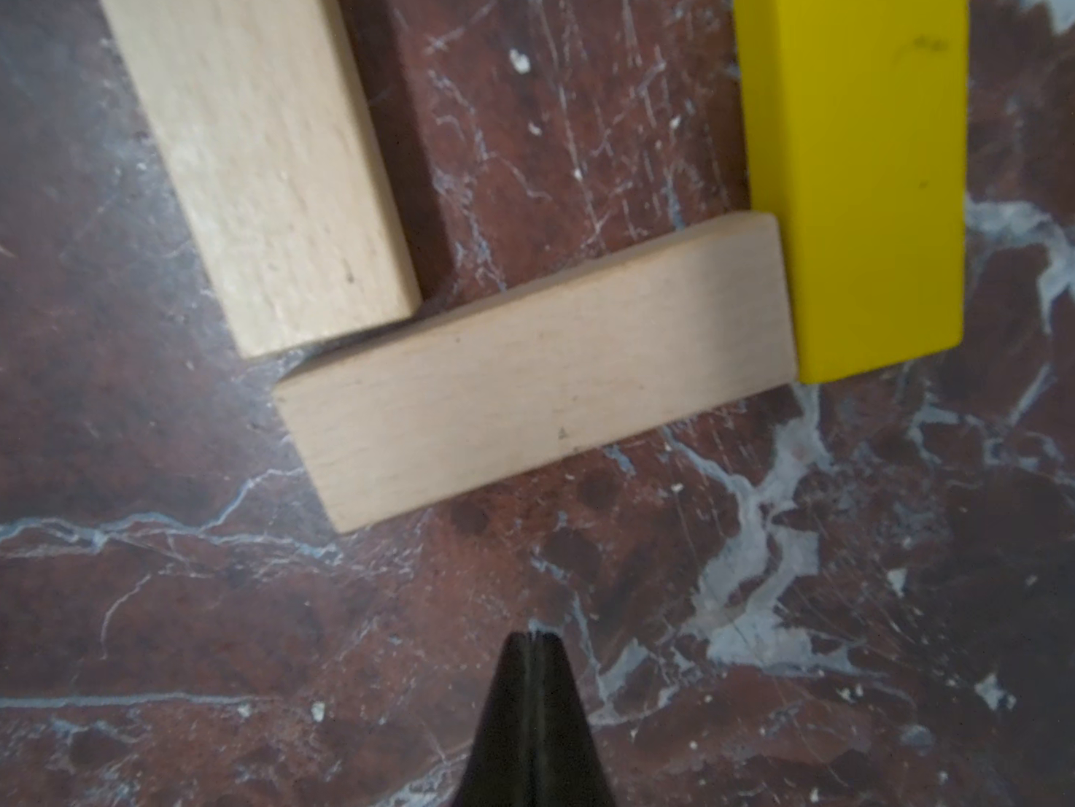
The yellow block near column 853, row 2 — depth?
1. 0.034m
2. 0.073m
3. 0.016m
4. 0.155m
2. 0.073m
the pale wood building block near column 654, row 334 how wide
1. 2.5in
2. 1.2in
2. 1.2in
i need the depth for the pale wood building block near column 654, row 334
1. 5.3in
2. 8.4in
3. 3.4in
3. 3.4in
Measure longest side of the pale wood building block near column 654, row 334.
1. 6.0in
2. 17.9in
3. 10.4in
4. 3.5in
4. 3.5in
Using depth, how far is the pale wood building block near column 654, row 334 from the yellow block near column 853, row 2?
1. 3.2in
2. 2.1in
2. 2.1in
